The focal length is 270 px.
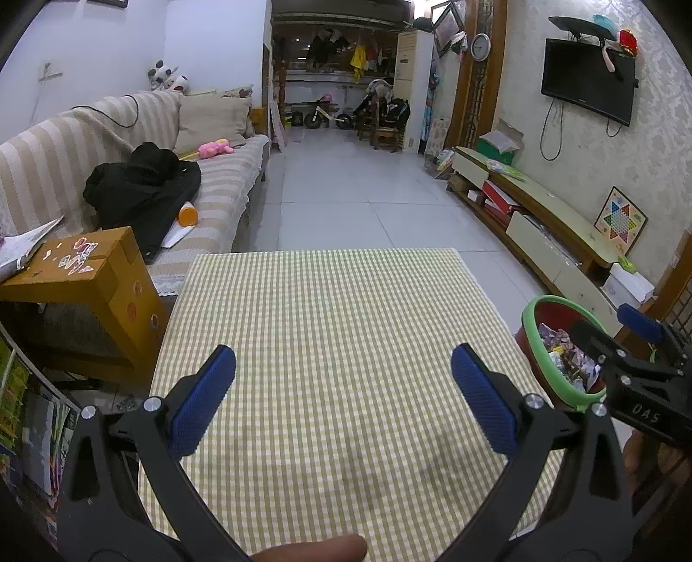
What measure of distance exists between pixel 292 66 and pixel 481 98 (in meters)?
3.21

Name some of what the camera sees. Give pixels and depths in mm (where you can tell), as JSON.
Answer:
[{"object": "striped sofa", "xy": [216, 173], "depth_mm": 1010}, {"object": "yellow checked cloth", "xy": [337, 329], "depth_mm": 373}, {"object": "black jacket", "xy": [143, 186], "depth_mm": 617}, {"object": "orange bottle", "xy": [188, 215], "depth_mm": 634}, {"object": "wooden side table", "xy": [87, 277]}]

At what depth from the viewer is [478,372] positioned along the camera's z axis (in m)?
0.09

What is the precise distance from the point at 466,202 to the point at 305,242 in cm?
143.7

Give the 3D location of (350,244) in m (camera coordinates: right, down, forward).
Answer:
(0.026, -0.136, 1.356)

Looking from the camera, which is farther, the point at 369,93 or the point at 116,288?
the point at 369,93

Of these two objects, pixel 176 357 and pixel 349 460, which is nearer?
pixel 349 460

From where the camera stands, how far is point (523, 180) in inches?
56.47

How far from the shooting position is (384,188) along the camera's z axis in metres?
2.03

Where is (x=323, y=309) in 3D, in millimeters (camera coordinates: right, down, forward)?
(-32, 58, 400)

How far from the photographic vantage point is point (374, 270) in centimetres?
48.3

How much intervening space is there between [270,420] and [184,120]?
1.72m

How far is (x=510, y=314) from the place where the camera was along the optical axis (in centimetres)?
104.4

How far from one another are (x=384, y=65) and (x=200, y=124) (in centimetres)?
373.8

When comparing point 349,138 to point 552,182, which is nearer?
point 552,182

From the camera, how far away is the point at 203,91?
1.47m

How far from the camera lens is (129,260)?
279 mm

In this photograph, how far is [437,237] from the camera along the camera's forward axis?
1500mm
